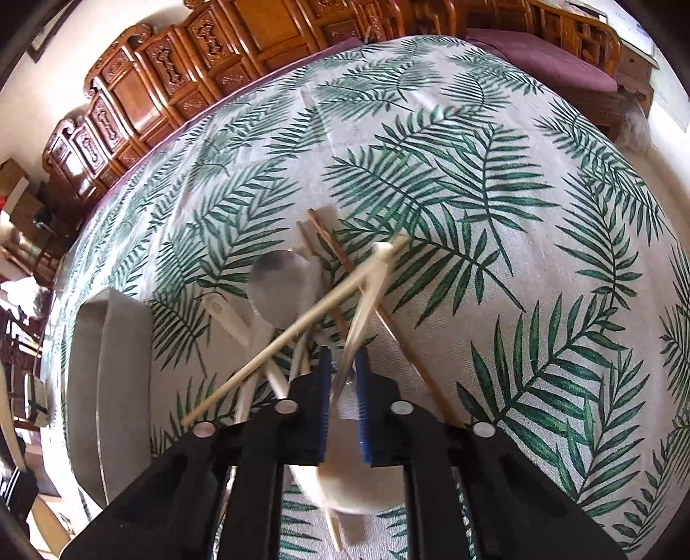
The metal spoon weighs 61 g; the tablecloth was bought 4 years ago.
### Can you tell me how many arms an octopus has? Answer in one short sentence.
An octopus has eight arms.

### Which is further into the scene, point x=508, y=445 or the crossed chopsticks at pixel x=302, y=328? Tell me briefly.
The crossed chopsticks at pixel x=302, y=328.

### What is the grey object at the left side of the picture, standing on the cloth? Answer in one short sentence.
It is a grey open container with raised sides.

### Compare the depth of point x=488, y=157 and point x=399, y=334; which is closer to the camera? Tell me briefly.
Point x=399, y=334.

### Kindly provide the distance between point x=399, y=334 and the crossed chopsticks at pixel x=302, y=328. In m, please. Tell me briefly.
Best guess: 0.054 meters.

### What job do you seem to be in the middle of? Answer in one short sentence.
I seem to be picking up utensils from a pile, perhaps to sort them into a container.

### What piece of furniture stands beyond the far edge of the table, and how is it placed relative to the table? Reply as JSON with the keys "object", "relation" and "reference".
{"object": "carved wooden bench", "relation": "next to", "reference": "table"}

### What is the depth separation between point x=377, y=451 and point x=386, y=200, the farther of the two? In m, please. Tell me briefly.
Just about 0.108 meters.

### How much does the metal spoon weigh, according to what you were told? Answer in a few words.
61 g

